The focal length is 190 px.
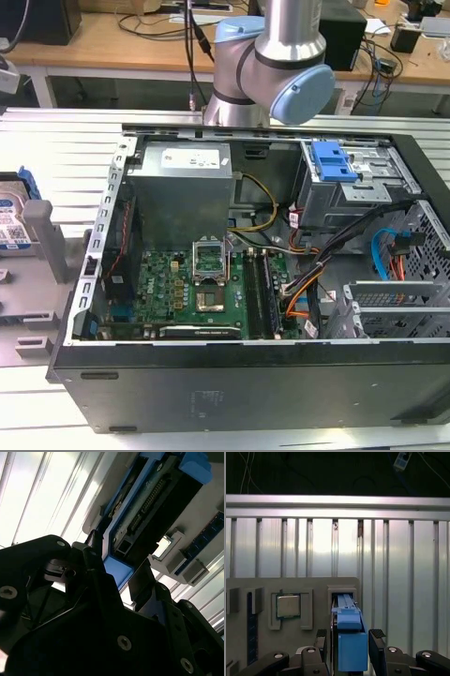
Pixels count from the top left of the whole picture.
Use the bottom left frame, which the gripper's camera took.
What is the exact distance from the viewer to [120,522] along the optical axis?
13.8 cm

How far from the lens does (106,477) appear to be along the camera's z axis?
243 mm

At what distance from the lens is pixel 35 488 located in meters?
0.251

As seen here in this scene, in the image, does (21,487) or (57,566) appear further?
(21,487)

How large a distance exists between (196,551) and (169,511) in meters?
0.182

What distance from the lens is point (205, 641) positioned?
9.6 cm

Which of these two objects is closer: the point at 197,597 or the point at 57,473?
the point at 57,473

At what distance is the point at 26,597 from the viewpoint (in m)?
0.066

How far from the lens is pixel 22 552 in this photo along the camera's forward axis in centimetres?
8.4

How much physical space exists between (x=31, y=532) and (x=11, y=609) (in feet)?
0.827

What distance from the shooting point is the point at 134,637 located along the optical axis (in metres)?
0.068

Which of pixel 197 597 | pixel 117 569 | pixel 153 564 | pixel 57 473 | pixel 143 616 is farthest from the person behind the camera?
pixel 197 597

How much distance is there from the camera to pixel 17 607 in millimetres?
61

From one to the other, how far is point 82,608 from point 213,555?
285 mm

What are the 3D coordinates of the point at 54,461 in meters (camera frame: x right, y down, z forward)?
(-0.074, -0.132, 0.233)

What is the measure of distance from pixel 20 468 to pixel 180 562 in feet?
0.848

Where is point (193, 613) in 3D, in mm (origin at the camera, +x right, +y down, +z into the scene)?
(48, 29, 110)
